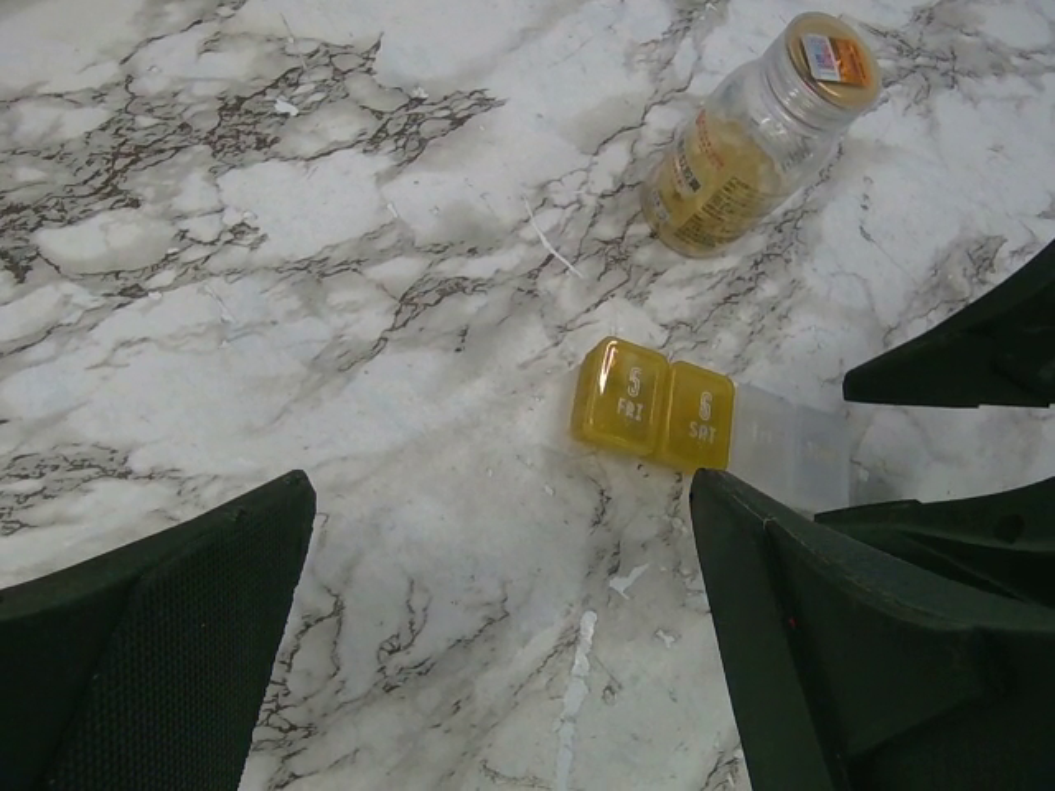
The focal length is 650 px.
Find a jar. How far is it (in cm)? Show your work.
Pixel: (770, 124)
Edge pixels: (714, 92), (805, 183)
Size in the image = √((805 - 714)² + (183 - 92)²) = 129 px
True size ≈ 4.8 cm
Distance from the camera = focal length · true size / size in the image = 650 · 4.8 / 129 = 24.2 cm
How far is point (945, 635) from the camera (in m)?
0.060
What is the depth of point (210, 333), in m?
0.216
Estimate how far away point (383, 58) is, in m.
0.269
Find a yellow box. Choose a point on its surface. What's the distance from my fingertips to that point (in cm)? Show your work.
Where the fingertips would meet: at (502, 484), depth ≈ 14.9 cm
Yellow box: at (620, 374), depth ≈ 23.5 cm
Forward = object depth - fingertip depth = 23.5 - 14.9 = 8.6 cm
Right of the fingertips ≈ 3.9 cm
Down from the fingertips ≈ -2.9 cm
Total distance = √(forward² + right² + down²) = √(8.6² + 3.9² + (-2.9)²) = 9.9 cm
